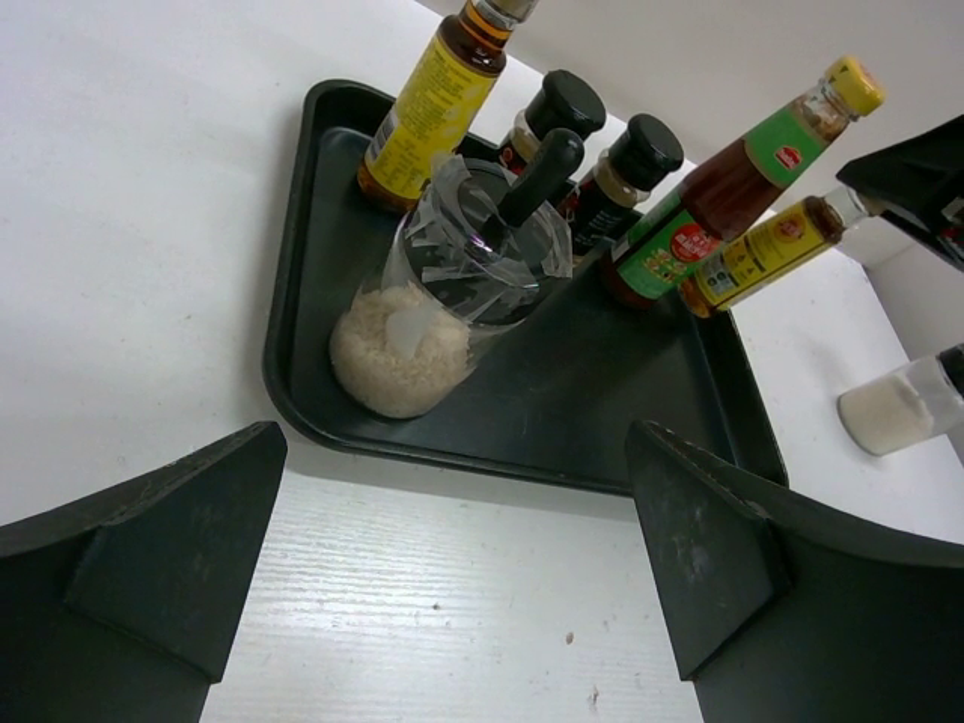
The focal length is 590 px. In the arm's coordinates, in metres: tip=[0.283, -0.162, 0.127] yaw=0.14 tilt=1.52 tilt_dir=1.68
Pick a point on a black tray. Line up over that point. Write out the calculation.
Black tray: at (547, 407)
Going straight down, the gripper lands at: (305, 559)
Gap right in the image ≈ 0.122 m
Gap up in the image ≈ 0.105 m
Image right, in the arm's axes = (cos(yaw), sin(yaw)) = (cos(0.14), sin(0.14)) = (0.990, 0.140)
Image up, in the arm's axes = (-sin(yaw), cos(yaw)) = (-0.140, 0.990)
Move = gap right * image right + gap up * image up = 0.122 * (0.990, 0.140) + 0.105 * (-0.140, 0.990) = (0.106, 0.121) m
New position = tip + move = (0.283, -0.162) + (0.106, 0.121) = (0.389, -0.041) m
Distance to move = sqrt(0.106^2 + 0.121^2) = 0.161 m
Lined up to begin with (within 0.02 m)? 0.161 >= 0.02, so no
